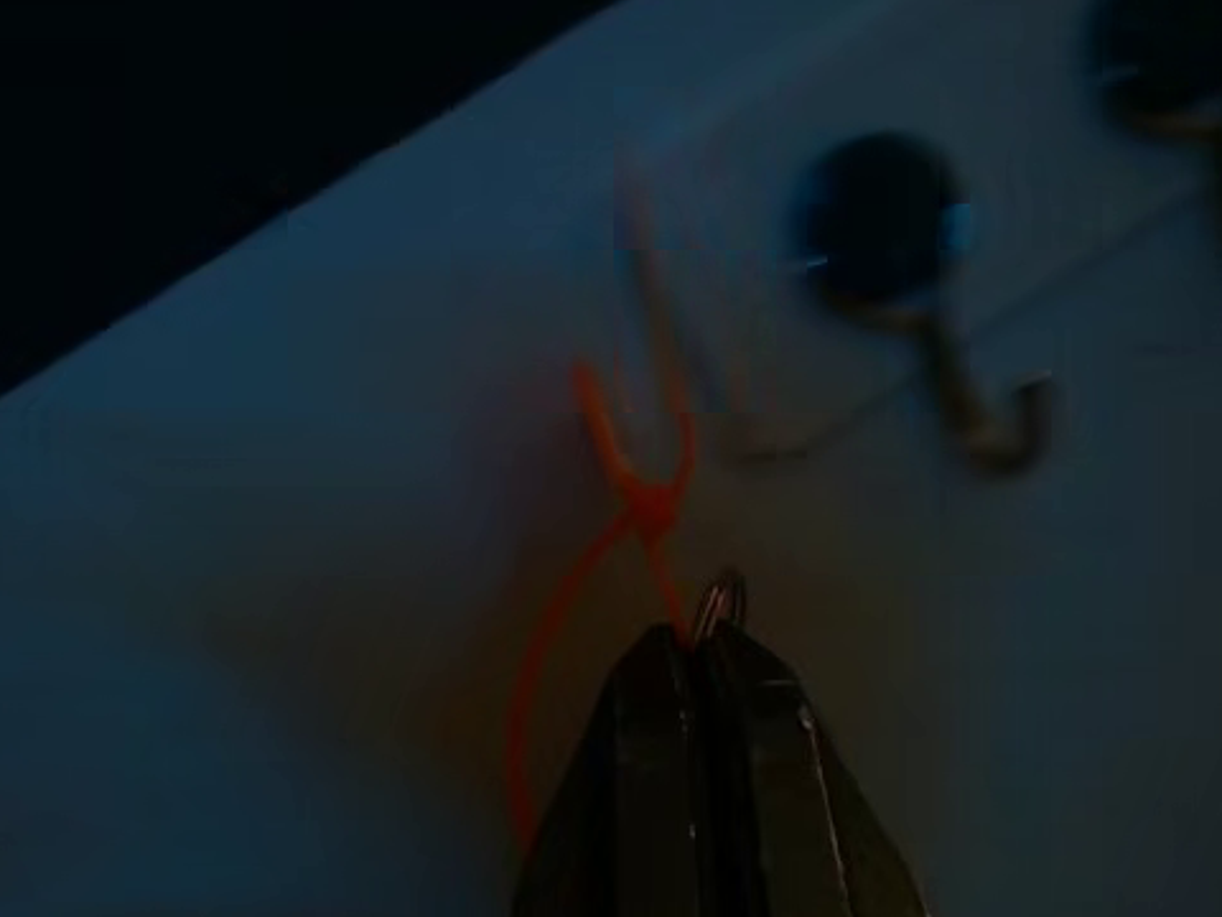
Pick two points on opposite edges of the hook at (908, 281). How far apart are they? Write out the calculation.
Actual size ≈ 4.5 cm
Edges: (840, 145), (1004, 473)
Apparent size = √((1004 − 840)² + (473 − 145)²) = 367 px
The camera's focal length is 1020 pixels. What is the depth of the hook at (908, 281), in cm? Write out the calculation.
Depth = focal length × actual size ÷ apparent size = 1020 × 4.5 ÷ 367 = 12.5 cm
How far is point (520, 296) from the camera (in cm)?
11.8
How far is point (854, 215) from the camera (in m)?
0.120
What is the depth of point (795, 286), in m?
0.121
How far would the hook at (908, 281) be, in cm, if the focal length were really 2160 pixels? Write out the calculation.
Depth = focal length × actual size ÷ apparent size = 2160 × 4.5 ÷ 367 = 26.5 cm
